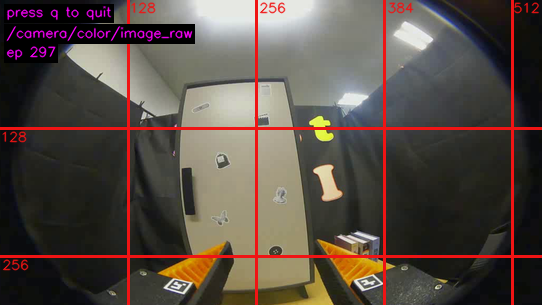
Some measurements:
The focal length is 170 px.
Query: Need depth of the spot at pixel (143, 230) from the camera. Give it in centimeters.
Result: Approximately 78.0 centimeters.
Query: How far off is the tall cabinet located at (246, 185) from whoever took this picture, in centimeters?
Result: Approximately 43.8 centimeters.
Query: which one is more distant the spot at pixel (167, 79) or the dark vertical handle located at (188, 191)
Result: The spot at pixel (167, 79).
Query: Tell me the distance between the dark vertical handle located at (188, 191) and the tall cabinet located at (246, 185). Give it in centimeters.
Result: Approximately 15.5 centimeters.
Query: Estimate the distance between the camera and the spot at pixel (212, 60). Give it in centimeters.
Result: Approximately 209.5 centimeters.
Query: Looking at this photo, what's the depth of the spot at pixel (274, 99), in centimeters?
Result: Approximately 54.7 centimeters.
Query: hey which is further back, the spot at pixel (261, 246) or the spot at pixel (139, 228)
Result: The spot at pixel (139, 228).
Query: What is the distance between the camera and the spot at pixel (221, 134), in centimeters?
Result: Approximately 47.9 centimeters.
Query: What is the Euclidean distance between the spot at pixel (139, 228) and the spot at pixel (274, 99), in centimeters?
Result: Approximately 117.7 centimeters.
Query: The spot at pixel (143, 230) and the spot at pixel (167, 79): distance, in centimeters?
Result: Approximately 265.7 centimeters.
